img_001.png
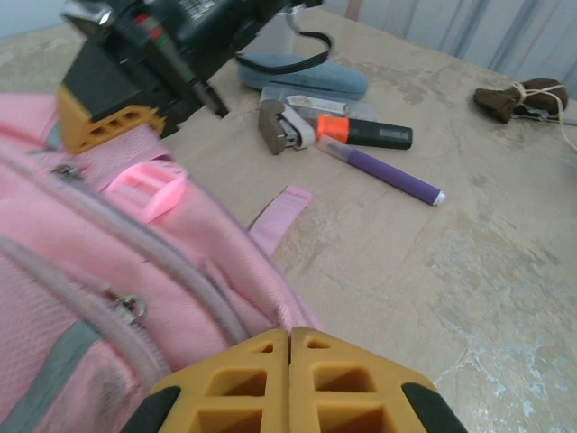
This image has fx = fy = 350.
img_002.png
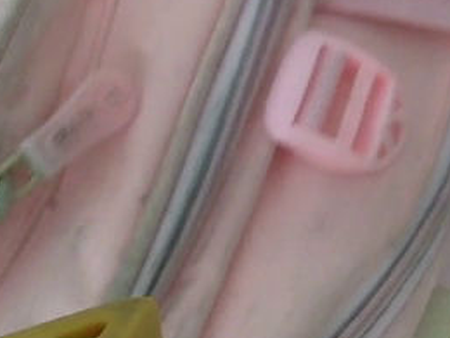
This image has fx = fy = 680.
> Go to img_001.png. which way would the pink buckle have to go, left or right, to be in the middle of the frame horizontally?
right
